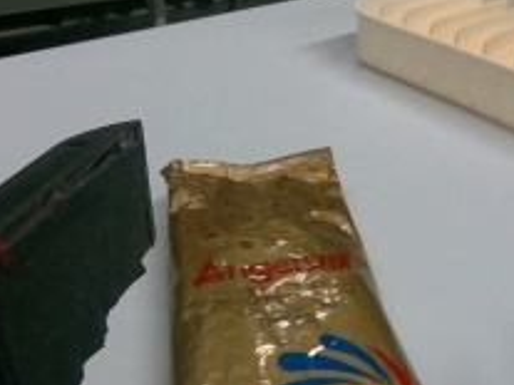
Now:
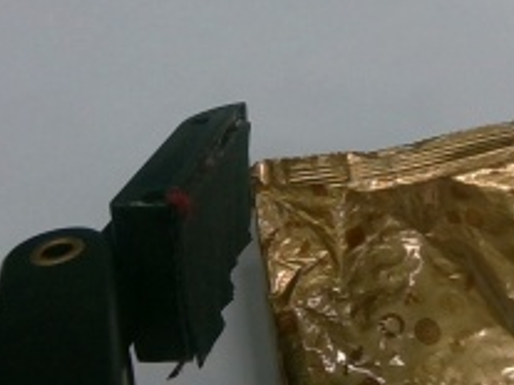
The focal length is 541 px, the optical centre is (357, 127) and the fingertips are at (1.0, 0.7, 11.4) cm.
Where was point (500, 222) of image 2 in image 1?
[310, 193]
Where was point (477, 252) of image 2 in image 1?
[291, 202]
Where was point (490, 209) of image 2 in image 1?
[306, 189]
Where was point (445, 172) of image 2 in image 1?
[283, 172]
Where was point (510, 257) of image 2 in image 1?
[310, 204]
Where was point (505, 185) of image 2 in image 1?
[318, 178]
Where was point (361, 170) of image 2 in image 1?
[234, 171]
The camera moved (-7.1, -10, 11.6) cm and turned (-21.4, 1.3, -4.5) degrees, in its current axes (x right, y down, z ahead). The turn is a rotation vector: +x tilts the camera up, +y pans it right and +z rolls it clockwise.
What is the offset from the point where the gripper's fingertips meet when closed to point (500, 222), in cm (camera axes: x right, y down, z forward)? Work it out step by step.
In image 1: (310, 193)
Lens distortion: small
Corrected for the turn = (310, 193) rotated by (21.4, -1.3, 4.5) degrees = (299, -17)
Parallax in y = -17 - 222 = -239 px
Pixels from centre = -17 - 127 = -144 px
Depth = (focal length * move down - pixels from centre * move ahead) / parallax = (541 * (-10) - (-144) * 11.6) / (-239) = (-5410 - (-1670.4)) / (-239) = -3739.6 / (-239) = 15.6 cm
Right of the camera = (x - centre x) * depth / focal length = (500 - 357) * 15.6 / 541 = 4.1 cm
Down from the camera = (y - centre y) * depth / focal length = (222 - 127) * 15.6 / 541 = 2.7 cm
Offset = (right, down, depth) - fingertips = (4.1, 2.7, 15.6) - (1.0, 0.7, 11.4) = (3.1, 2.0, 4.2) cm
Would closing now pinch that exact spot? no
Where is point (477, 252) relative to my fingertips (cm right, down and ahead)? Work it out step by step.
In image 1: (291, 202)
Lens distortion: small
Corrected for the turn = (291, 202) rotated by (21.4, -1.3, 4.5) degrees = (279, -9)
Parallax in y = -9 - 252 = -261 px
Pixels from centre = -9 - 127 = -136 px
Depth = (focal length * move down - pixels from centre * move ahead) / parallax = (541 * (-10) - (-136) * 11.6) / (-261) = (-5410 - (-1577.6)) / (-261) = -3832.4 / (-261) = 14.7 cm
Right of the camera = (x - centre x) * depth / focal length = (477 - 357) * 14.7 / 541 = 3.3 cm
Down from the camera = (y - centre y) * depth / focal length = (252 - 127) * 14.7 / 541 = 3.4 cm
Offset = (right, down, depth) - fingertips = (3.3, 3.4, 14.7) - (1.0, 0.7, 11.4) = (2.3, 2.7, 3.3) cm
Would closing now pinch that exact spot? no
